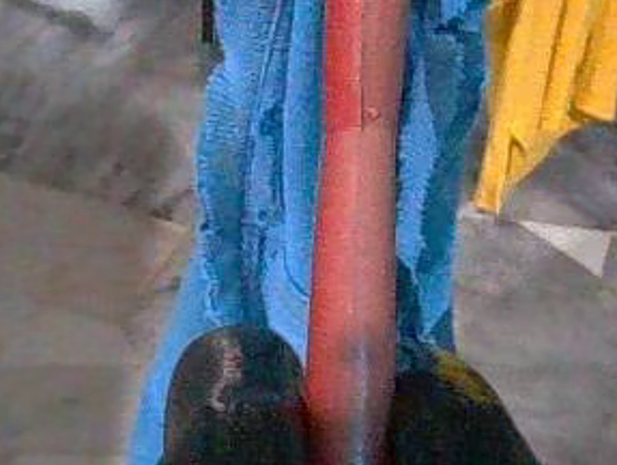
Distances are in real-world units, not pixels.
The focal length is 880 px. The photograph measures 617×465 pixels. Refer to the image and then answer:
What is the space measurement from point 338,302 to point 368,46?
29 mm

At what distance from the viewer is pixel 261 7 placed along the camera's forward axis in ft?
0.42

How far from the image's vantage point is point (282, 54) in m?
0.13

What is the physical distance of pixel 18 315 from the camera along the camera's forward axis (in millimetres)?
1063

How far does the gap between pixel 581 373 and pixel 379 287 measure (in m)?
1.09

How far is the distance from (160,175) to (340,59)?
1.26 m

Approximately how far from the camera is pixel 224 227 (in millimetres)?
133

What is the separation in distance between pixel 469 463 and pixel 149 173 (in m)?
1.29

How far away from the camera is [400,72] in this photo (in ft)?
0.33

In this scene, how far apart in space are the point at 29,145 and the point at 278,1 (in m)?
1.31

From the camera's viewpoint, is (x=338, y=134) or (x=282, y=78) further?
(x=282, y=78)

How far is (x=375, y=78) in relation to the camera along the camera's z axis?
96 mm

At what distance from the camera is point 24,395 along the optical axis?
3.169 feet

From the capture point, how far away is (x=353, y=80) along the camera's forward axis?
3.77 inches

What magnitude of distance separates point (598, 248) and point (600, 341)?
0.20 meters

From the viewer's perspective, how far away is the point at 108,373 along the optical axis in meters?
1.01

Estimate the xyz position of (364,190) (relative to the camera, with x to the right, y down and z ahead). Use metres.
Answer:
(0.005, -0.004, 0.091)

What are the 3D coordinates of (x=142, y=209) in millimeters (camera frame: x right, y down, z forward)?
(-243, -31, 1261)

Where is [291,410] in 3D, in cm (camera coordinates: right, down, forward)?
(-0.2, 1.6, 7.5)
